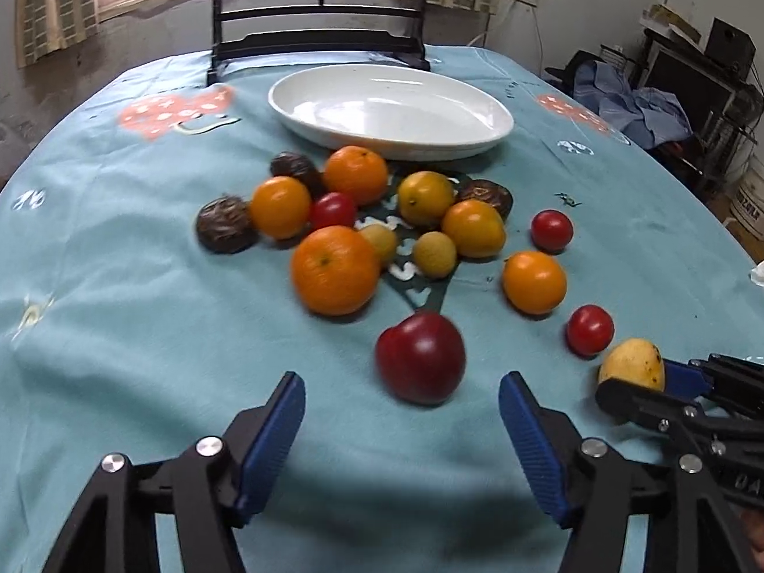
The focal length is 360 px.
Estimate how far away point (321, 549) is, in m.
0.10
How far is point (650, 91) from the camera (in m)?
1.00
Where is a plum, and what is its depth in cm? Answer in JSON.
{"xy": [420, 357], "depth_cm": 13.8}
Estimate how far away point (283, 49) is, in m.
0.47
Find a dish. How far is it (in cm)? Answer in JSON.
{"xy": [390, 110], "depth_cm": 37.0}
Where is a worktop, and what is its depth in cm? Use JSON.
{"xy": [111, 287], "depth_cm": 16.6}
